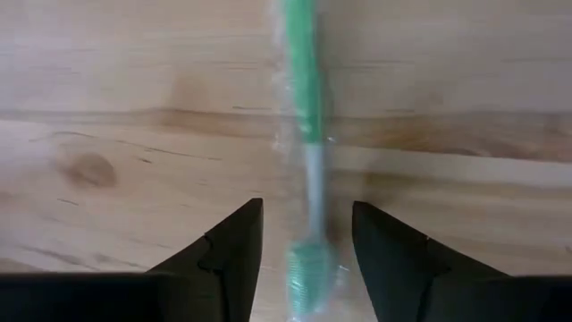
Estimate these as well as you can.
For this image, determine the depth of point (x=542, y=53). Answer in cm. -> 8.8 centimetres
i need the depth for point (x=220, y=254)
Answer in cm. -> 6.4 centimetres
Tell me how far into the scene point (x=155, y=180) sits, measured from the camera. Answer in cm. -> 14.4 centimetres
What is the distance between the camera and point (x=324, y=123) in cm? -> 11.3 centimetres
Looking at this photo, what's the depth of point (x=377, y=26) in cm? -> 10.1 centimetres
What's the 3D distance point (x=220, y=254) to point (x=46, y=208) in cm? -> 17.2 centimetres
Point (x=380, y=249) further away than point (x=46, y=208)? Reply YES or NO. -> NO
